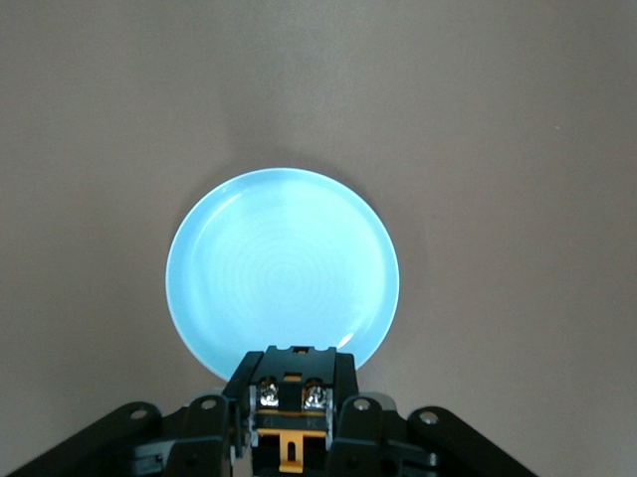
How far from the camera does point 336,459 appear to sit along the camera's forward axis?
0.286 ft

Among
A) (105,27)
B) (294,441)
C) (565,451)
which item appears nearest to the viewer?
(294,441)

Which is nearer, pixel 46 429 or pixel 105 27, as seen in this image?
pixel 105 27

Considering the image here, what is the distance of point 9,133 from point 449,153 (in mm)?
351

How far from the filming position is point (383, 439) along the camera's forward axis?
10.6 cm

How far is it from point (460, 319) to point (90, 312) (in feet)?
1.05

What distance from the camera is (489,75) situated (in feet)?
1.01

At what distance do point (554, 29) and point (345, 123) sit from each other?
18.2 centimetres

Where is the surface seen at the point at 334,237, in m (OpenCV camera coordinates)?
(0.011, -0.005, 0.318)

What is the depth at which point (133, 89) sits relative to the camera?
0.982 ft

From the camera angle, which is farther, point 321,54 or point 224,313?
point 224,313

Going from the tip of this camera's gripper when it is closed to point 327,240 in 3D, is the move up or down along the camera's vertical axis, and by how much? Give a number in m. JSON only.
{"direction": "up", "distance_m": 0.064}

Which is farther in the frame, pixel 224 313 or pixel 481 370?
pixel 481 370

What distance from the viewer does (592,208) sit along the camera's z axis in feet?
1.07

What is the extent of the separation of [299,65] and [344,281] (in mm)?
178

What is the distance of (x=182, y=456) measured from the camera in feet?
0.29

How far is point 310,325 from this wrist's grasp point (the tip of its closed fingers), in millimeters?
164

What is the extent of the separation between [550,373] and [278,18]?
1.258ft

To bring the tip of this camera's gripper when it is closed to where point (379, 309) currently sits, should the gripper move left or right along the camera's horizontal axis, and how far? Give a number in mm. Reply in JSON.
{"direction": "right", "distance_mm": 59}

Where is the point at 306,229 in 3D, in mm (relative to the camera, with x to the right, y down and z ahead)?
(-13, -11, 316)

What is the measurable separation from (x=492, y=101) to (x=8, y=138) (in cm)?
38.6

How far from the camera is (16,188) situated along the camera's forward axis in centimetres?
30.7

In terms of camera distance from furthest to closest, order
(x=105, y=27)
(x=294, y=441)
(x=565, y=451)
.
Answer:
(x=565, y=451) > (x=105, y=27) > (x=294, y=441)

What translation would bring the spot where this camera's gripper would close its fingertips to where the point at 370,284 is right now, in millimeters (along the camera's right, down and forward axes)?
(51, -27, 159)

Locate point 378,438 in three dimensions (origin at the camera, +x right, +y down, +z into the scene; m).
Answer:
(0.015, 0.050, 0.098)

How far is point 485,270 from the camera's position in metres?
0.33

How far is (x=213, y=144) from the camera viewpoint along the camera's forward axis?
308 mm
